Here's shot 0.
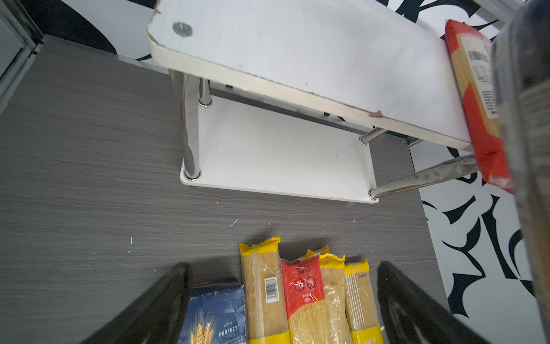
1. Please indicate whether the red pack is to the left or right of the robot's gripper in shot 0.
Right
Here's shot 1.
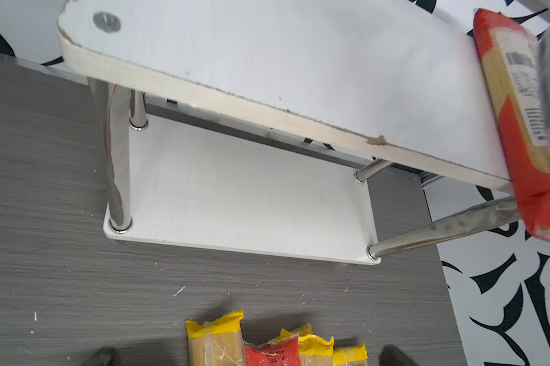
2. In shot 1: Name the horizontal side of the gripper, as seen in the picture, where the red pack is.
Right
